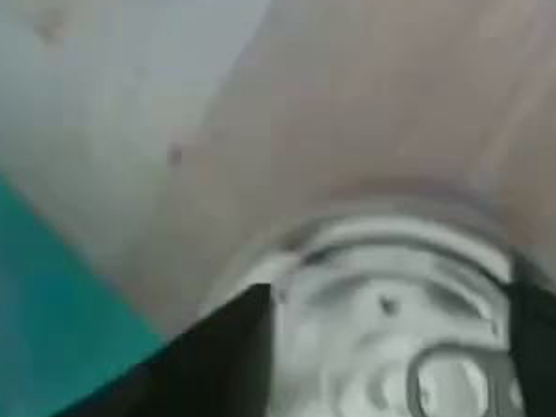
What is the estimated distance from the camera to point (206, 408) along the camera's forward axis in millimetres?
69

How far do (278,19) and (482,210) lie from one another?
0.249ft

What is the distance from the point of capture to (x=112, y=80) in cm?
18.0

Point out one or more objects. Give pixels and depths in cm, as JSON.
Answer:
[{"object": "upright can", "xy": [390, 379], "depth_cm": 18.2}]

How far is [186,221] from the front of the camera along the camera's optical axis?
0.607 feet

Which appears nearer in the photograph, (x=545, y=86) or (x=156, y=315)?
(x=545, y=86)

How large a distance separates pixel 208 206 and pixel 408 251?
6.0 cm

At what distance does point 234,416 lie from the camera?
79 millimetres

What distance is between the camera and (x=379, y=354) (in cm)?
18.0

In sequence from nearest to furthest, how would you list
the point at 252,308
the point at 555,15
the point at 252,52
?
1. the point at 252,308
2. the point at 555,15
3. the point at 252,52

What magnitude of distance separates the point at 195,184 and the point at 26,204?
0.06 m

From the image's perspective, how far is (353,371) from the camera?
18.5cm

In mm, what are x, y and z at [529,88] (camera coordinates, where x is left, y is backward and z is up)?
(-65, -148, 31)

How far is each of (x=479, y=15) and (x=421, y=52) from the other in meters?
0.02

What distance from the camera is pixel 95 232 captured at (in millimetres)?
195

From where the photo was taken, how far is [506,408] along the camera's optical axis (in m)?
0.17

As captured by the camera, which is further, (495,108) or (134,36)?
(134,36)

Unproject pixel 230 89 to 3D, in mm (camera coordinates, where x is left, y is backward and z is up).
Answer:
(13, -171, 33)
